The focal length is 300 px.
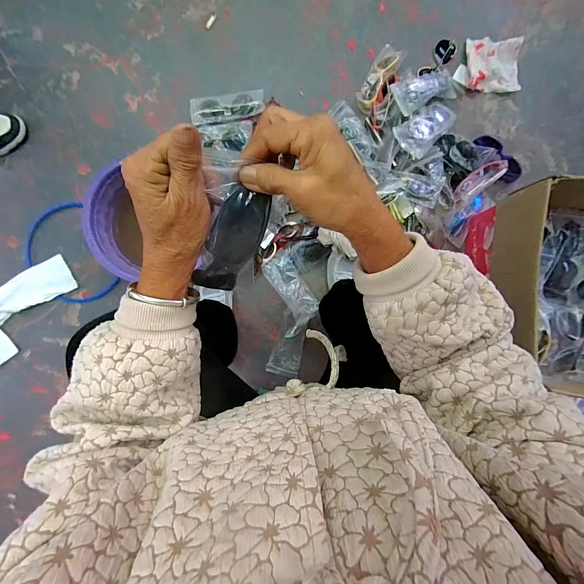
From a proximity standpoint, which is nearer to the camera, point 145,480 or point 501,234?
point 145,480

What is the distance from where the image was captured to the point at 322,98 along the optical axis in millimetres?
779

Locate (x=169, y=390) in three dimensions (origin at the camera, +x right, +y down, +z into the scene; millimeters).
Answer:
(-112, 90, 274)

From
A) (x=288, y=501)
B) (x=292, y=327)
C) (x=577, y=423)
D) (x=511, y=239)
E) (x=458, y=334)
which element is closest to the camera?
(x=288, y=501)

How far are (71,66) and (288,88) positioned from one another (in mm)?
575

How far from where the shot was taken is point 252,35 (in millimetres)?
791

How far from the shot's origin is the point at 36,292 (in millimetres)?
760

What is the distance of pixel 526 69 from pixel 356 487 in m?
1.092

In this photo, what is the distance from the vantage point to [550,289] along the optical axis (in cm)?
64.1

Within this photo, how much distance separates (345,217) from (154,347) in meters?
0.181

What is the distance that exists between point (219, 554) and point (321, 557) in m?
0.044

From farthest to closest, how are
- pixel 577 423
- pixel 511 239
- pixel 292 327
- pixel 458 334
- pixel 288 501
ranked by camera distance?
pixel 292 327, pixel 511 239, pixel 458 334, pixel 577 423, pixel 288 501

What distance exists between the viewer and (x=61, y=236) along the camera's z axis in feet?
2.621

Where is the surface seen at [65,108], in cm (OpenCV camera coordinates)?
(-59.2, -48.1, 78.0)

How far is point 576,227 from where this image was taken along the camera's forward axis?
2.045ft

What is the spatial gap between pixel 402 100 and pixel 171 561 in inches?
35.46

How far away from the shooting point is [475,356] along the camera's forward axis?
0.246 metres

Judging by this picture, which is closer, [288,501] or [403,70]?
[288,501]

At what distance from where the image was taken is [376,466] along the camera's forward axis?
0.547 ft

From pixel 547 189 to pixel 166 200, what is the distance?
0.632 meters

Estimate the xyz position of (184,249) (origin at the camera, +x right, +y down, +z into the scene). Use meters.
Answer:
(-0.082, -0.032, 0.228)

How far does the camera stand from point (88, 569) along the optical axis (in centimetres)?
14.1
